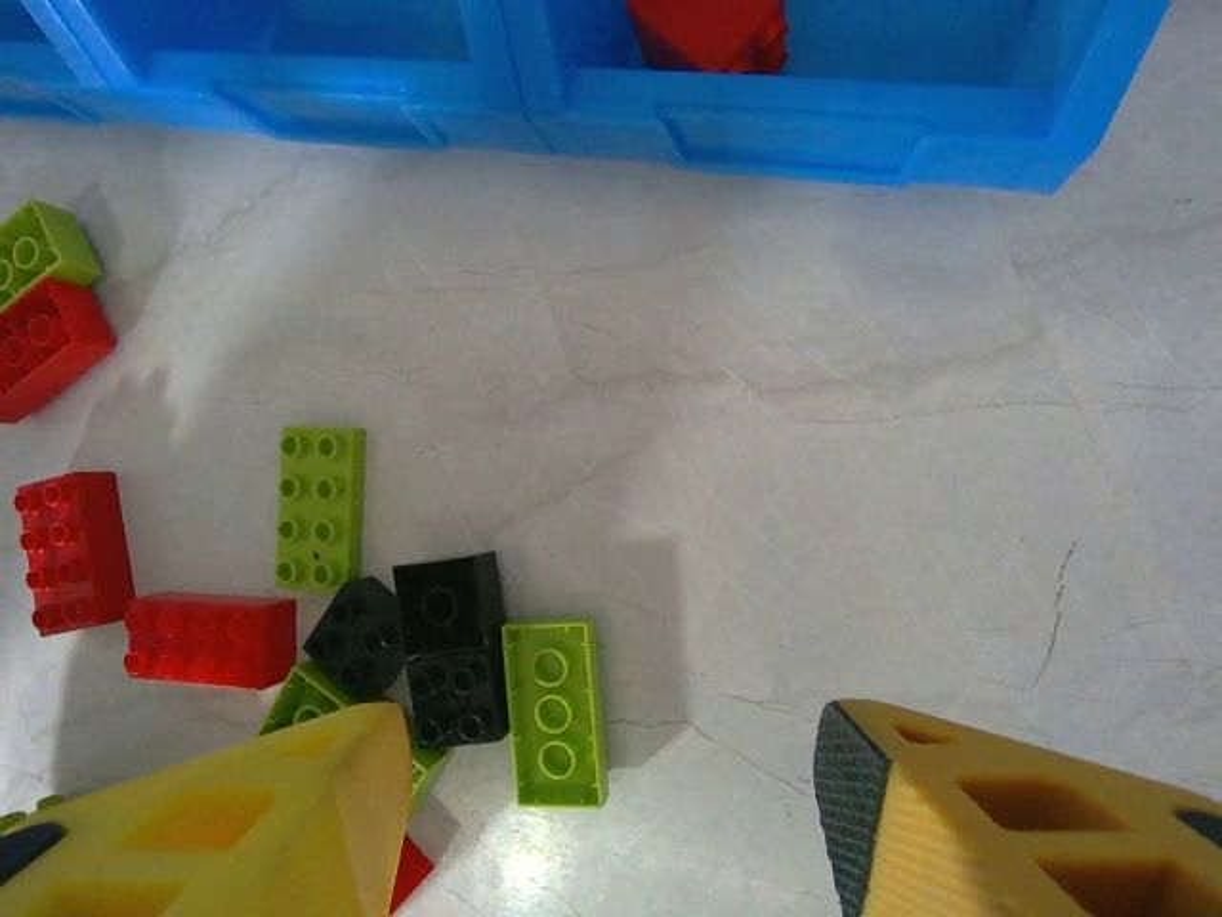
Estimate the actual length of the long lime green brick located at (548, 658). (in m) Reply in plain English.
In real life, the long lime green brick located at (548, 658) is about 0.062 m long.
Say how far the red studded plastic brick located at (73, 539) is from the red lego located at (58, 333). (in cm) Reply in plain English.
The actual distance between the red studded plastic brick located at (73, 539) and the red lego located at (58, 333) is close to 8.5 cm.
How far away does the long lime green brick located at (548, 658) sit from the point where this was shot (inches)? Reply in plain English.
The long lime green brick located at (548, 658) sits 10.4 in from the camera.
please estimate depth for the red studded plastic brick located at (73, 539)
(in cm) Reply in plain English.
Looking through the camera, the red studded plastic brick located at (73, 539) is about 30.2 cm away.
